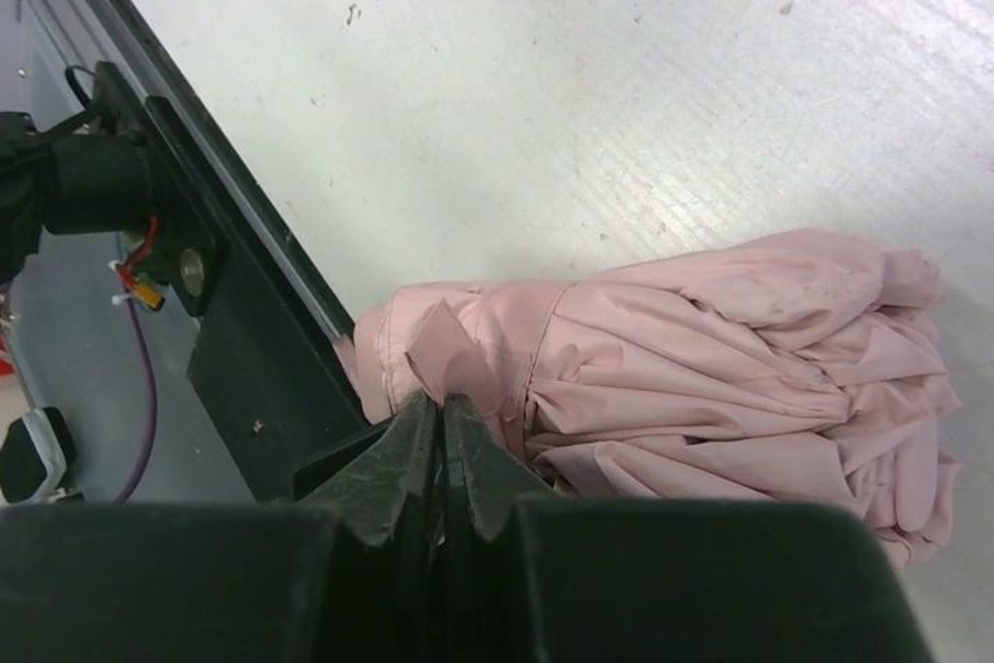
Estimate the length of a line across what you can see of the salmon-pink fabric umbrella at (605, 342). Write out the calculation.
Physical span ≈ 13.8 cm
Edge pixels: (392, 297), (943, 415)
Span in pixels = √((943 - 392)² + (415 - 297)²) = 563 px
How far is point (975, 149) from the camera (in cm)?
12.8
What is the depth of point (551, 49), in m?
0.193
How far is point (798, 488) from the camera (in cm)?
12.1
